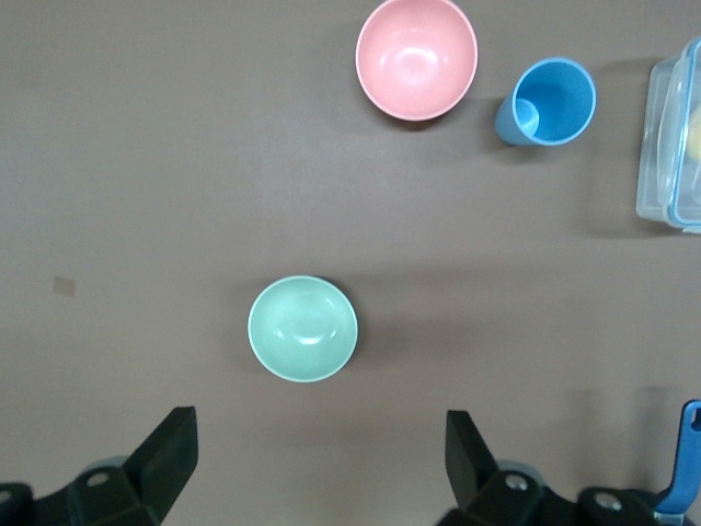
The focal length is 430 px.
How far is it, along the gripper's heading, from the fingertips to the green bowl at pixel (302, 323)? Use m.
0.397 metres
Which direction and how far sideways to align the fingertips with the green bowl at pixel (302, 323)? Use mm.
left by 53 millimetres
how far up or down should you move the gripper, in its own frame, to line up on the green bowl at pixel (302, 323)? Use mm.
down by 65 millimetres
